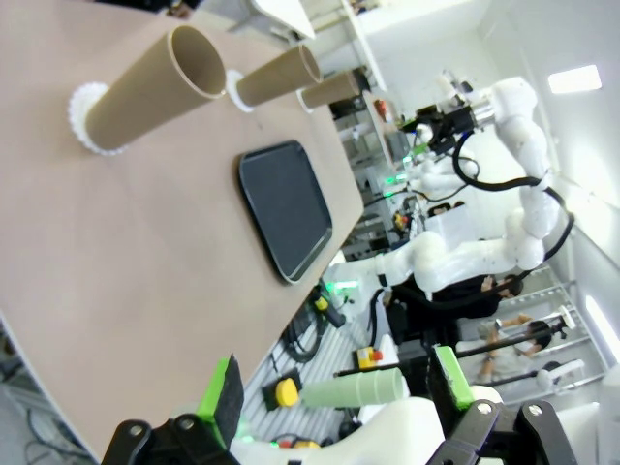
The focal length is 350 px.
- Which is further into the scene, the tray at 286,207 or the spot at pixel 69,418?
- The tray at 286,207
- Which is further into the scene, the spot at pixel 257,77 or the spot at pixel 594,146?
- The spot at pixel 594,146
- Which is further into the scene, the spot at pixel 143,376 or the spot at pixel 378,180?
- The spot at pixel 378,180
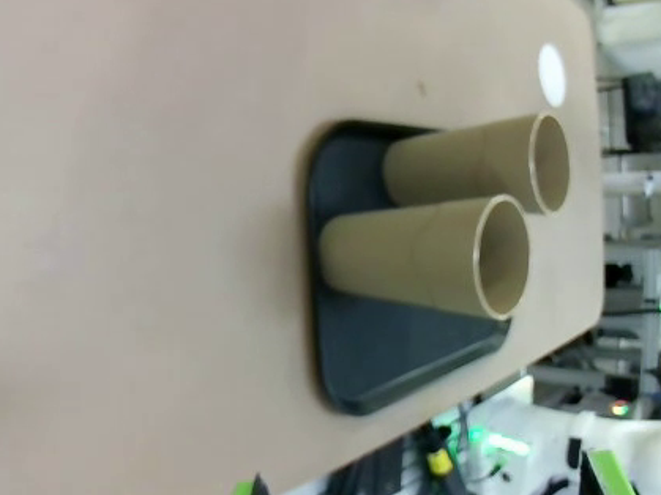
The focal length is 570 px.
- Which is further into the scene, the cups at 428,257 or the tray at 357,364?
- The tray
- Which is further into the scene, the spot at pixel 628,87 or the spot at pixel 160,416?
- The spot at pixel 628,87
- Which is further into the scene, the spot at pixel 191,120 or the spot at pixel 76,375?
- The spot at pixel 191,120
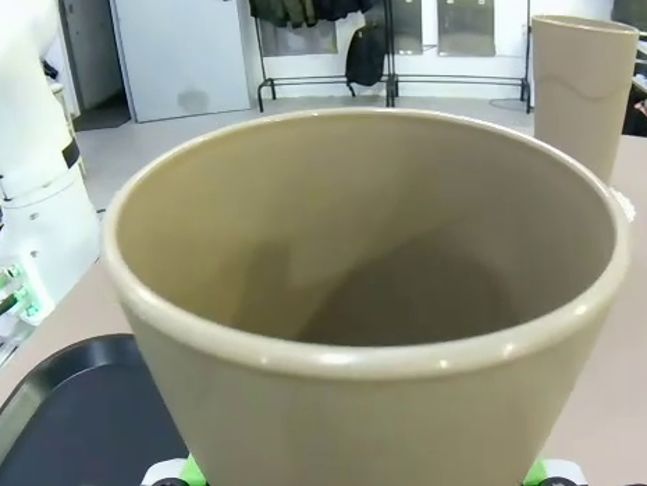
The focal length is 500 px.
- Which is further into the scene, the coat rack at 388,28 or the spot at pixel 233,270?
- The coat rack at 388,28
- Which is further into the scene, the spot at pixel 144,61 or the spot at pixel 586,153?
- The spot at pixel 144,61
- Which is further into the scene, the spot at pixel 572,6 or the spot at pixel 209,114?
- The spot at pixel 209,114
